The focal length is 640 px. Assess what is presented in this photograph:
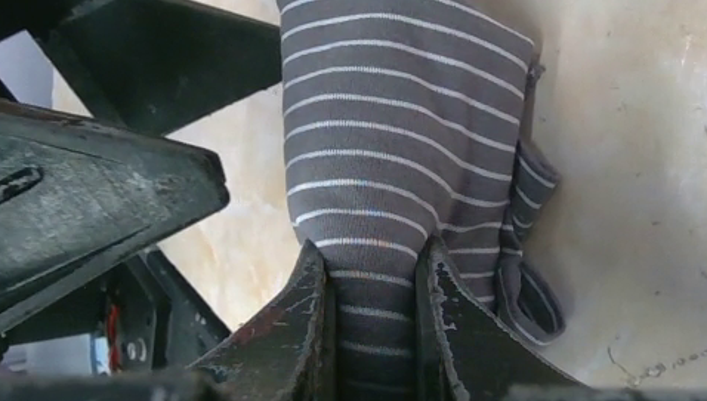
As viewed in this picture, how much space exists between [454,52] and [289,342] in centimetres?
7.9

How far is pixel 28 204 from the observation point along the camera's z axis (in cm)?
13.2

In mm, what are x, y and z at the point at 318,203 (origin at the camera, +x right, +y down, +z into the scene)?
(-7, 0, 130)

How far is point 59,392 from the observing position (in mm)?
35

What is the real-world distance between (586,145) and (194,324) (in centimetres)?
25.6

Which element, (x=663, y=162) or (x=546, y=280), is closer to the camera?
(x=663, y=162)

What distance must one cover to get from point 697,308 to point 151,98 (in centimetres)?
17.1

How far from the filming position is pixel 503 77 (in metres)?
0.14

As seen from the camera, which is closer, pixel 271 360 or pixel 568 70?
pixel 271 360

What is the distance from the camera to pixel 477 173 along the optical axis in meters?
0.14

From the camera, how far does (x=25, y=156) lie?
0.416 ft

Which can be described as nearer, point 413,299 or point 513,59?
point 413,299

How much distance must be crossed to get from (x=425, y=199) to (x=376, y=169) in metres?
0.01

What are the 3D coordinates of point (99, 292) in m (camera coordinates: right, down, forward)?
(-0.161, 0.058, 0.426)

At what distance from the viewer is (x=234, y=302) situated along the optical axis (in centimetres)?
31.1

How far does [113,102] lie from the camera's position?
0.22 meters

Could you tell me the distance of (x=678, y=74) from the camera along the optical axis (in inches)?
4.91
